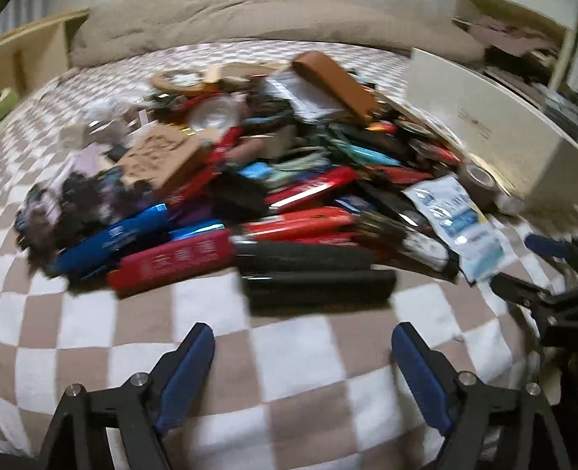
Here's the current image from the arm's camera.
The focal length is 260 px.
<question>Depth of the spot at pixel <126, 80> from the viewer? I need it in centimeters. Leave out the unit.</question>
<answer>44.3</answer>
<question>what depth is the spot at pixel <415, 412> at
I need it in centimeters. Leave out the unit.</question>
<answer>9.4</answer>
<question>Give me the depth of the spot at pixel <272, 80>. I need it in centimeters. Leave out the unit.</question>
<answer>22.2</answer>
<question>Which of these is closer to the viewer: the spot at pixel <494, 338> or the spot at pixel <380, 148>?</question>
<answer>spot at pixel <494, 338></answer>
